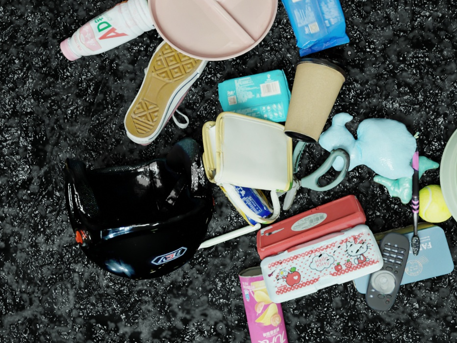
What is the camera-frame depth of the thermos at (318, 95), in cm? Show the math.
Opposite edges: (326, 60), (291, 137)
Real size parallel to the image plane ~ 14.6 cm
Size in the image = sqrt((326 - 291)**2 + (137 - 60)**2) = 85 px
Focal length ~ 450 px
Depth = focal length * real size / size in the image = 450 * 14.6 / 85 = 77.3 cm
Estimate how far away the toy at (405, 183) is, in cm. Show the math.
Opposite edges: (424, 156), (390, 196)
Real size parallel to the image plane ~ 9.2 cm
Size in the image = sqrt((424 - 390)**2 + (196 - 156)**2) = 52 px
Depth = focal length * real size / size in the image = 450 * 9.2 / 52 = 79.6 cm
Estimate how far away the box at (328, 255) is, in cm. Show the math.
Opposite edges: (261, 273), (372, 233)
Real size parallel to the image plane ~ 20.5 cm
Size in the image = sqrt((372 - 261)**2 + (273 - 233)**2) = 118 px
Depth = focal length * real size / size in the image = 450 * 20.5 / 118 = 78.2 cm
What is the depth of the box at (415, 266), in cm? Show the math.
Opposite edges: (353, 281), (452, 257)
Real size parallel to the image plane ~ 17.9 cm
Size in the image = sqrt((452 - 353)**2 + (281 - 257)**2) = 102 px
Depth = focal length * real size / size in the image = 450 * 17.9 / 102 = 79.0 cm
